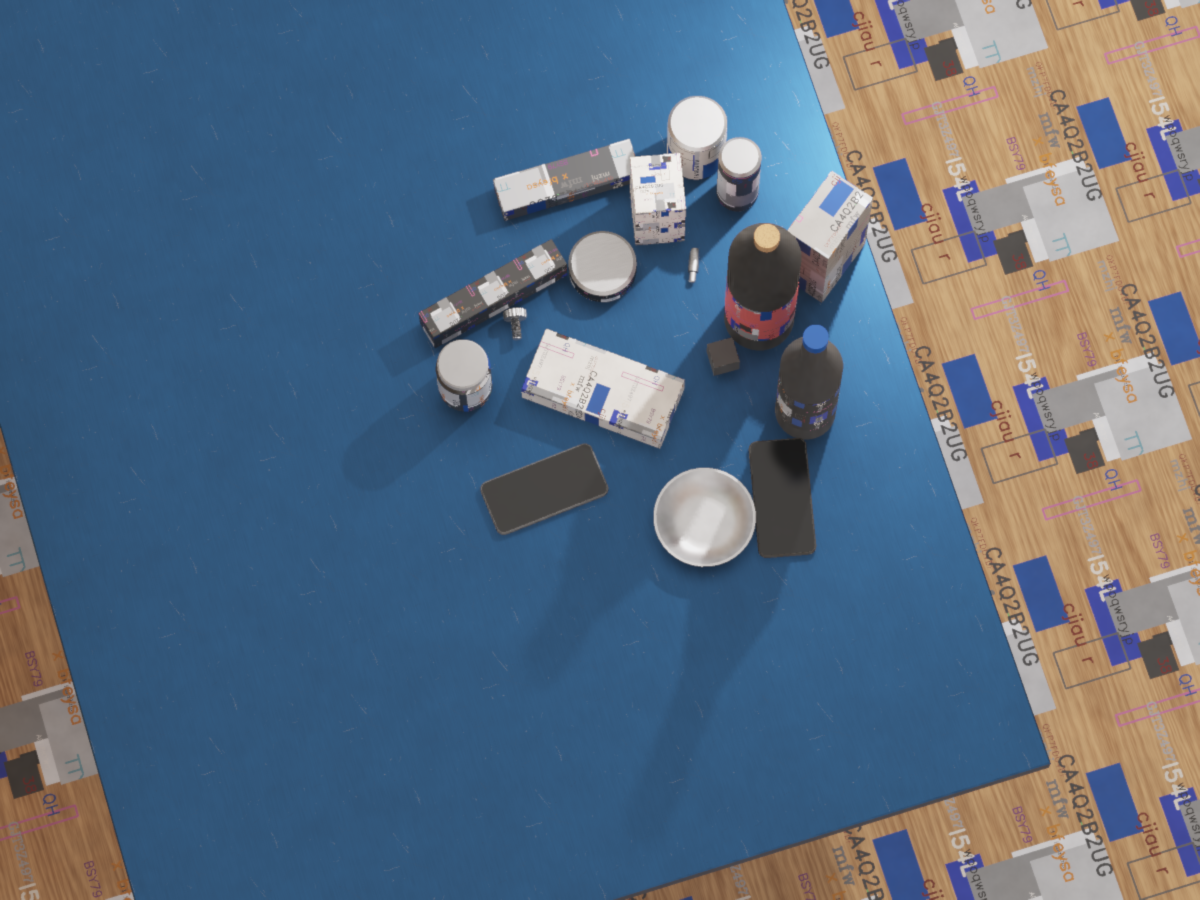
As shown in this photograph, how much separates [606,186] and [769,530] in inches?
19.30

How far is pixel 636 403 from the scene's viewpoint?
5077 millimetres

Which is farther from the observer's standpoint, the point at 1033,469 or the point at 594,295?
the point at 1033,469

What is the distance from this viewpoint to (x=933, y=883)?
5583mm

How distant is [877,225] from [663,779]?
1.167 metres

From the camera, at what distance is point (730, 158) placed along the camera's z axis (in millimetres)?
5062

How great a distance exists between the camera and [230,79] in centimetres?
524.0

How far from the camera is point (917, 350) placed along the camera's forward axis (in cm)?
579.3

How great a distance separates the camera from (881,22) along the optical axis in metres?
5.931

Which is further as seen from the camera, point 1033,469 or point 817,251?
point 1033,469

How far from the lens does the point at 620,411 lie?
16.648 ft

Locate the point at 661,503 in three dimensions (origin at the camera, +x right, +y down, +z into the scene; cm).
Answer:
(7.6, 6.6, 505.8)

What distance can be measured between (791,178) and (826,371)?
39.2cm

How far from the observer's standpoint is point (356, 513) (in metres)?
5.079

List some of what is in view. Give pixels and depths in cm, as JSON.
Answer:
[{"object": "bottle", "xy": [762, 286], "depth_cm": 490.4}, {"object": "bowl", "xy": [704, 517], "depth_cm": 507.0}]

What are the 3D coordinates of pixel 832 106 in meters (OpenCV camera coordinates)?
(0.334, -0.493, 5.896)

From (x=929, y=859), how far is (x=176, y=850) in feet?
3.775
